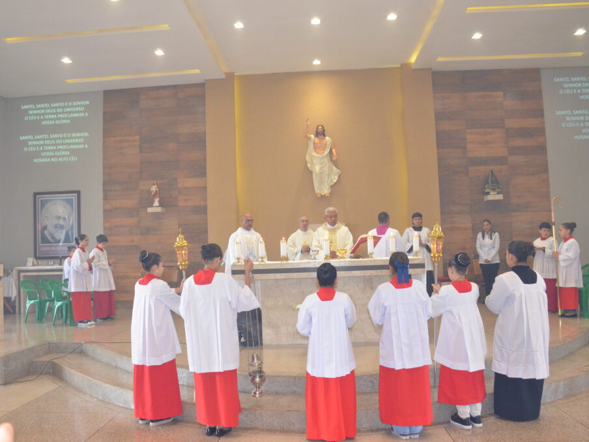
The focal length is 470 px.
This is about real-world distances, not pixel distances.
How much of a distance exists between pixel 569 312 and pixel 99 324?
7.66 metres

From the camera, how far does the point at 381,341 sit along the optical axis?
3784 millimetres

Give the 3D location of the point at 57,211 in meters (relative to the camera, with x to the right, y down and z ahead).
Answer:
(-5.28, -0.21, 10.47)

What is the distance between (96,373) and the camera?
536 centimetres

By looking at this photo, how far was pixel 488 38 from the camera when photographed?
866 cm

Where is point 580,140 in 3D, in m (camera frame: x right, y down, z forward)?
(5.98, -1.68, 9.99)

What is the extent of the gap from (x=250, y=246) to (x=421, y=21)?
4933 mm

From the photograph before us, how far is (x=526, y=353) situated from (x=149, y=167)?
334 inches

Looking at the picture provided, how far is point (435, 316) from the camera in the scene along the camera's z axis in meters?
3.97

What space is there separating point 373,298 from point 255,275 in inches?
93.6

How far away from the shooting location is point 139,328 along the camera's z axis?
4.17 meters

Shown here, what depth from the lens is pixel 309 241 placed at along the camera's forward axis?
7.22m

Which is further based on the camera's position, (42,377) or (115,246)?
(115,246)

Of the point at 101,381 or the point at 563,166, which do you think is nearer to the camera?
the point at 101,381

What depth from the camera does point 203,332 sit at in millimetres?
3925

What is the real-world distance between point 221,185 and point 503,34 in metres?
6.03

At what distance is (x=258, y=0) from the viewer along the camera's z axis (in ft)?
23.9

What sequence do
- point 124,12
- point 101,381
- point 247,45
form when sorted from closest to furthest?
1. point 101,381
2. point 124,12
3. point 247,45

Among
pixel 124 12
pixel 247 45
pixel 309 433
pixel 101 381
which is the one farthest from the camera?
pixel 247 45

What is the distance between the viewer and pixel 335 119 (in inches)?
398

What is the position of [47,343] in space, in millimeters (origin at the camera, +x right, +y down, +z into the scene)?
(-3347, 1658, 6367)

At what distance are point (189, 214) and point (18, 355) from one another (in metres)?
4.82

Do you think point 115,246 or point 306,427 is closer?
point 306,427
